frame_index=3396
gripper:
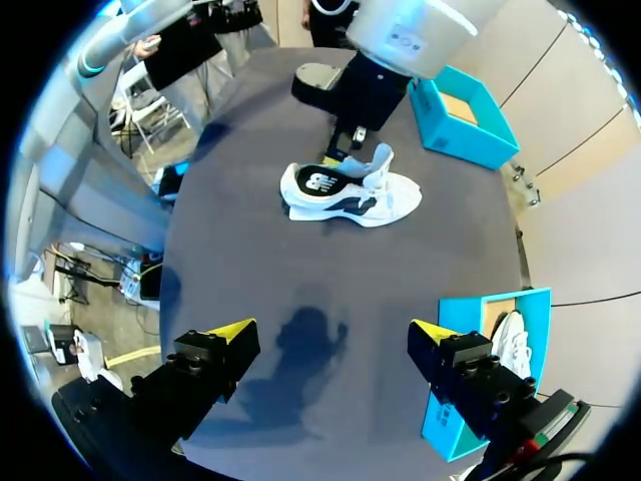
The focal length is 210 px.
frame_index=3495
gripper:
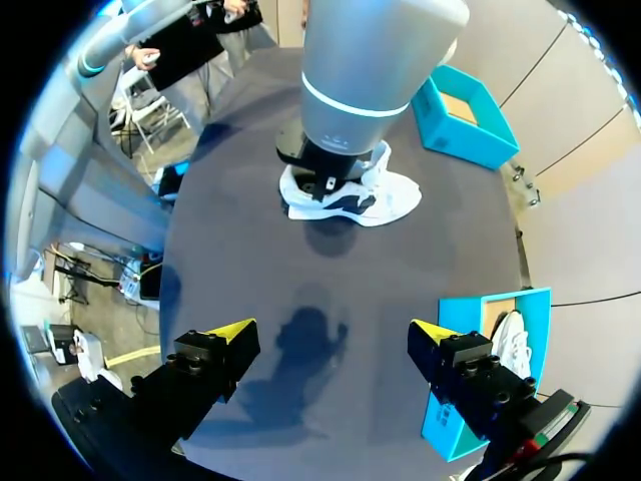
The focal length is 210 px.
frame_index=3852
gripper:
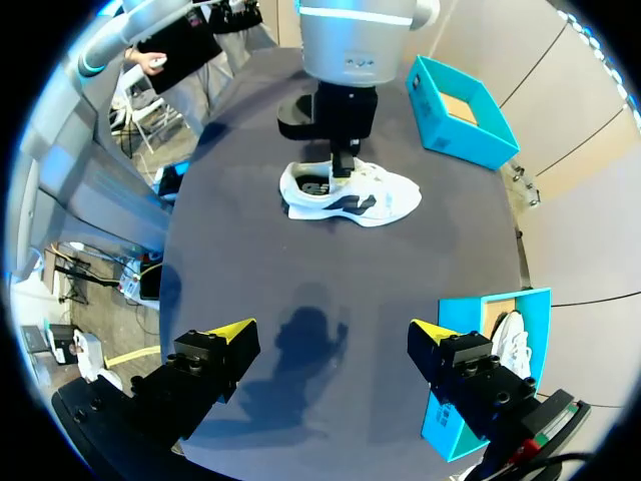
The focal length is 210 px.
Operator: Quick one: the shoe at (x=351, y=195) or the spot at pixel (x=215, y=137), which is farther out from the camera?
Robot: spot at pixel (x=215, y=137)
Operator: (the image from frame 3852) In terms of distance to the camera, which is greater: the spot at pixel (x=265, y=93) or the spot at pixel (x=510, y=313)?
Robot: spot at pixel (x=265, y=93)
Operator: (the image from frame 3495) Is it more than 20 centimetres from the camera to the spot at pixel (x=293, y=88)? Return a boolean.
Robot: true
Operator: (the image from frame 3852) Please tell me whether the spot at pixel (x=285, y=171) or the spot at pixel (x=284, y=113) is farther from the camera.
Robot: spot at pixel (x=285, y=171)
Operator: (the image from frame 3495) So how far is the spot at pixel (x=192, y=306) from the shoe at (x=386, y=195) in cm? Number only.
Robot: 46.5
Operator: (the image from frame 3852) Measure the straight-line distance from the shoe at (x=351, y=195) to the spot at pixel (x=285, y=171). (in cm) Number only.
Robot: 12.1
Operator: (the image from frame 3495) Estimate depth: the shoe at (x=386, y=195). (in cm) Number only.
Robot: 38.8
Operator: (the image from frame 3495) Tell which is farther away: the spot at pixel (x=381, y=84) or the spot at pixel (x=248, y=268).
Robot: spot at pixel (x=248, y=268)
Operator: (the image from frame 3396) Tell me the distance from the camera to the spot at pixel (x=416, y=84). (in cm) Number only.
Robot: 50.7
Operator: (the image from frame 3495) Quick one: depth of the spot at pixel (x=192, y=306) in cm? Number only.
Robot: 36.8
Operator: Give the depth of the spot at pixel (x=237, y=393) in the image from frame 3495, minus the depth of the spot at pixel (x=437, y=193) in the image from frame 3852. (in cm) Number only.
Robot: -14.5
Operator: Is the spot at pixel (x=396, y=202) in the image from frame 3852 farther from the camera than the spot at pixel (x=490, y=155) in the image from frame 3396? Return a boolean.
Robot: false
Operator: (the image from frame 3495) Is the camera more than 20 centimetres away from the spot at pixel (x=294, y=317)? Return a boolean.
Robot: true
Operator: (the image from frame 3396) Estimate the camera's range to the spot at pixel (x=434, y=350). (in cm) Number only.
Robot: 7.4
